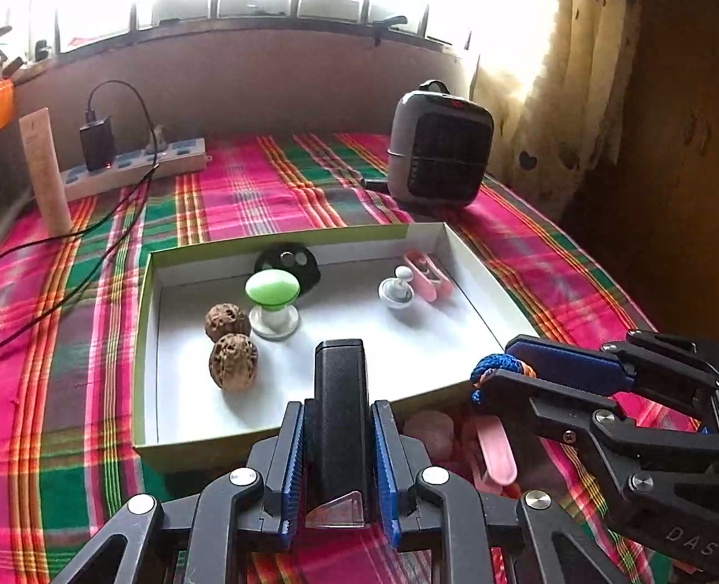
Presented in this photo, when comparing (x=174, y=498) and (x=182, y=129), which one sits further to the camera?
(x=182, y=129)

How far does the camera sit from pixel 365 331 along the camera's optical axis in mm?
228

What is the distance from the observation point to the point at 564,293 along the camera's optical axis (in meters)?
0.311

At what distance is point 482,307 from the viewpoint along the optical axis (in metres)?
0.254

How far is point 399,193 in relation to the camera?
0.364 m

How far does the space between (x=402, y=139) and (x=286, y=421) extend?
1.018ft

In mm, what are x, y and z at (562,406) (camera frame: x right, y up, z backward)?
(70, -37, -95)

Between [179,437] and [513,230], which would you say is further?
[513,230]

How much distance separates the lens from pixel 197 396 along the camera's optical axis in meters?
0.170

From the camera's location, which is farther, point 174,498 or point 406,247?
point 406,247

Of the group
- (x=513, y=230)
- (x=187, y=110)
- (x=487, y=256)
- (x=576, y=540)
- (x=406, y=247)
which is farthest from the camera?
(x=187, y=110)

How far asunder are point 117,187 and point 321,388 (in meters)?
0.416

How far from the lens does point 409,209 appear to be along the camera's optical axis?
37.1 centimetres

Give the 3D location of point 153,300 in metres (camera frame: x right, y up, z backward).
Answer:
(-0.138, -0.003, -0.198)

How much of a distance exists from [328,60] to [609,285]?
57.7 cm

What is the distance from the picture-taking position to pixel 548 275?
328mm

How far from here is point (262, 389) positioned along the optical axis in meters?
0.182

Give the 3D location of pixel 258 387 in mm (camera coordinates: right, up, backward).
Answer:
(-58, -54, -182)

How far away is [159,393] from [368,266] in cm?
18.4

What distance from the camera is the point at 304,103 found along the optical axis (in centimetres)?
55.1

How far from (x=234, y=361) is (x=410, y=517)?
125 millimetres

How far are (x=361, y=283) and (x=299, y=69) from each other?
0.476 metres

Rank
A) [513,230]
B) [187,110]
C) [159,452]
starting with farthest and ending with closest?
1. [187,110]
2. [513,230]
3. [159,452]
